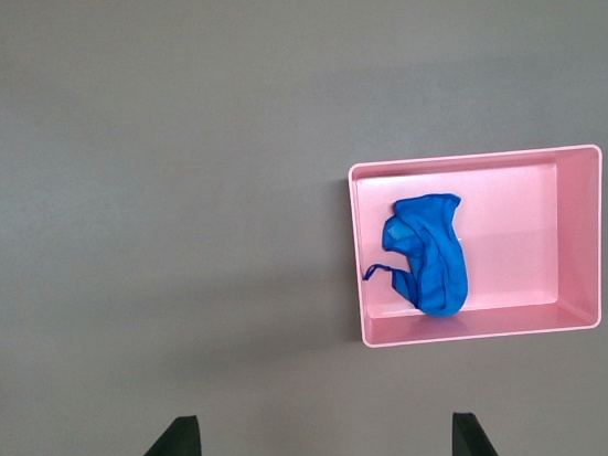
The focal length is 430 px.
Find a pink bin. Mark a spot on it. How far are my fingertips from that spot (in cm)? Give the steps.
Where the fingertips would meet: pixel (326, 422), depth ≈ 16.4 cm
Pink bin: pixel (526, 215), depth ≈ 64.6 cm
Forward = object depth - fingertip depth = 64.6 - 16.4 = 48.2 cm
Right of the fingertips ≈ 27.2 cm
Down from the fingertips ≈ -13.7 cm
Straight-line distance = √(forward² + right² + down²) = √(48.2² + 27.2² + (-13.7)²) = 57.0 cm
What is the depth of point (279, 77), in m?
0.611
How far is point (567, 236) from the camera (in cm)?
62.7
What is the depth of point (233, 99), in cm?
61.5
